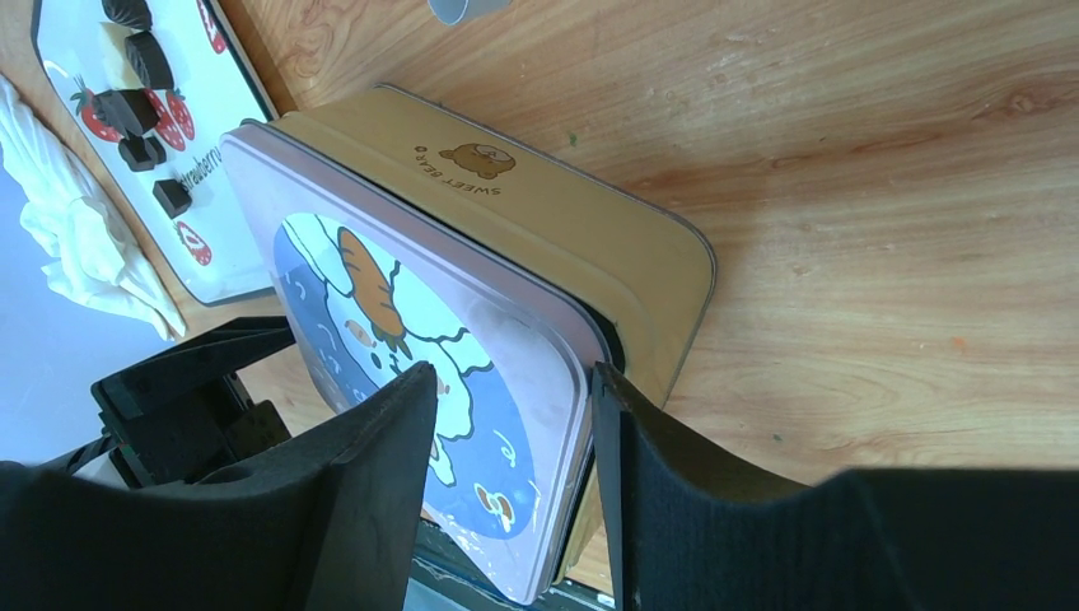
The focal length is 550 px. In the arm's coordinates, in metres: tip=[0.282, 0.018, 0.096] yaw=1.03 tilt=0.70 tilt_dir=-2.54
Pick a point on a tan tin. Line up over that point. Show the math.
Tan tin: pixel (611, 242)
Where the gripper would land: (532, 358)
Offset right in the picture ≈ -0.001 m
Offset up in the picture ≈ 0.019 m
Picture right, in the arm's axes = (cos(yaw), sin(yaw)) = (cos(1.03), sin(1.03)) = (0.515, 0.857)
Picture up, in the arm's axes = (-sin(yaw), cos(yaw)) = (-0.857, 0.515)
Move = offset right × picture right + offset up × picture up = -0.001 × (0.515, 0.857) + 0.019 × (-0.857, 0.515) = (-0.017, 0.009) m
Target = tip + move = (0.282, 0.018) + (-0.017, 0.009) = (0.265, 0.027) m
Distance to move = √((-0.017)² + 0.009²) = 0.019 m
Already lined up (within 0.02 m)? 0.019 < 0.02, so yes
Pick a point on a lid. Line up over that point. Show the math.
Lid: pixel (382, 293)
Where the gripper would land: (532, 358)
Offset right in the picture ≈ -0.068 m
Offset up in the picture ≈ -0.006 m (measured in the arm's xy plane; from this camera angle, the point appears above the landing spot)
Picture right, in the arm's axes = (cos(yaw), sin(yaw)) = (cos(1.03), sin(1.03)) = (0.515, 0.857)
Picture up, in the arm's axes = (-sin(yaw), cos(yaw)) = (-0.857, 0.515)
Move = offset right × picture right + offset up × picture up = -0.068 × (0.515, 0.857) + (-0.006) × (-0.857, 0.515) = (-0.030, -0.061) m
Target = tip + move = (0.282, 0.018) + (-0.030, -0.061) = (0.252, -0.043) m
Distance to move = √((-0.030)² + (-0.061)²) = 0.068 m
Already lined up (within 0.02 m)? 0.068 ≥ 0.02, so no
